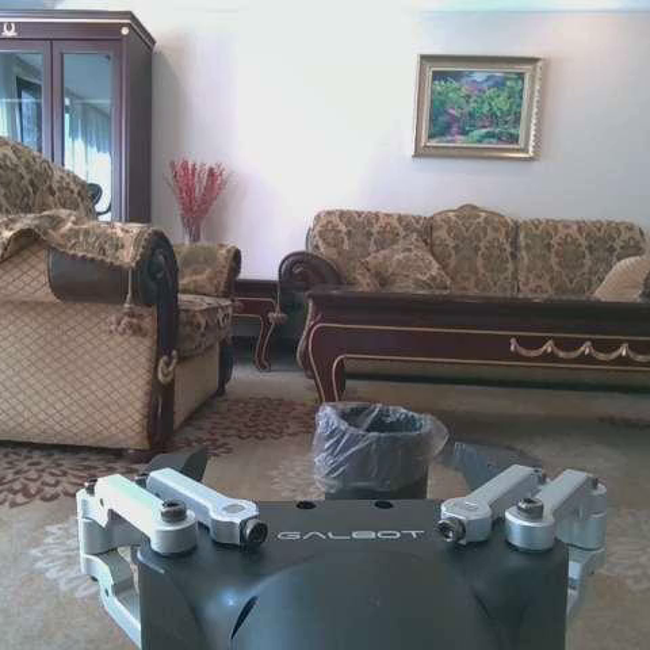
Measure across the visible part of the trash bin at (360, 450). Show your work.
Real size ≈ 24.3 cm
Edges: (313, 449), (436, 453)
Size in pixels = √((436 - 313)² + (453 - 449)²) = 123 px
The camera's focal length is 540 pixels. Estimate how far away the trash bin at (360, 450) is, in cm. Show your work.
Distance from the camera = focal length × real size / size in pixels = 540 × 24.3 / 123 = 106.7 cm
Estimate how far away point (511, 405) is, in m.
2.404
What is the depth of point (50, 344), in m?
1.480
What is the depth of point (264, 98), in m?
3.597
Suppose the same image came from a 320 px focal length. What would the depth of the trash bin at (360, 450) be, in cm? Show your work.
Distance from the camera = focal length × real size / size in pixels = 320 × 24.3 / 123 = 63.2 cm
